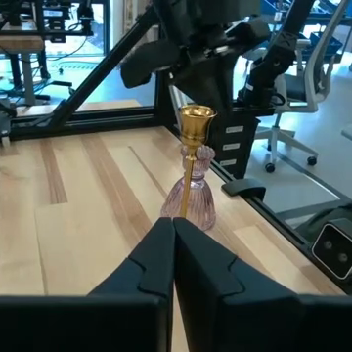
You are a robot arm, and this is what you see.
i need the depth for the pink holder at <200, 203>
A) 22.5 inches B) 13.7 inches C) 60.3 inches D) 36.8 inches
B
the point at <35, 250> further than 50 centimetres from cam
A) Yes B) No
B
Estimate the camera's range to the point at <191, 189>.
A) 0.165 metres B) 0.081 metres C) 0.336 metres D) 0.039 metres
C
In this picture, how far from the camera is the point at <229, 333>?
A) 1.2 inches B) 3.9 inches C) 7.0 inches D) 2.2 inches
D
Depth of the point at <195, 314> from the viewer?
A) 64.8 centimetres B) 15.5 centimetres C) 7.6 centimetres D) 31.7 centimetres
C
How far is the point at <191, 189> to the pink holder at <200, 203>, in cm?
2.3 centimetres
